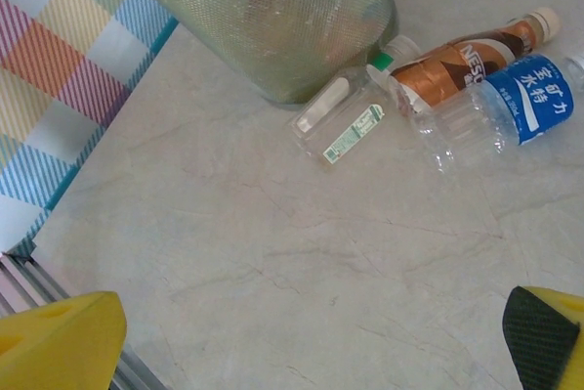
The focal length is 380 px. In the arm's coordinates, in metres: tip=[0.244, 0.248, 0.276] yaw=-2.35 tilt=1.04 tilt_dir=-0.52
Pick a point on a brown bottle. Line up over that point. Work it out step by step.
Brown bottle: pixel (459, 65)
Spot straight below the gripper: (448, 360)
Offset right in the picture: about 0.059 m
Offset up in the picture: about 0.237 m
Picture right, in the arm's axes = (cos(yaw), sin(yaw)) = (cos(-2.35), sin(-2.35)) = (-0.703, -0.711)
Picture up, in the arm's axes = (-sin(yaw), cos(yaw)) = (0.711, -0.703)
Move = offset right * picture right + offset up * picture up = 0.059 * (-0.703, -0.711) + 0.237 * (0.711, -0.703) = (0.127, -0.209) m
Target = tip + move = (0.244, 0.248) + (0.127, -0.209) = (0.371, 0.039) m
Distance to move = sqrt(0.127^2 + (-0.209)^2) = 0.245 m
Lined up before moving (within 0.02 m)? 0.245 >= 0.02, so no
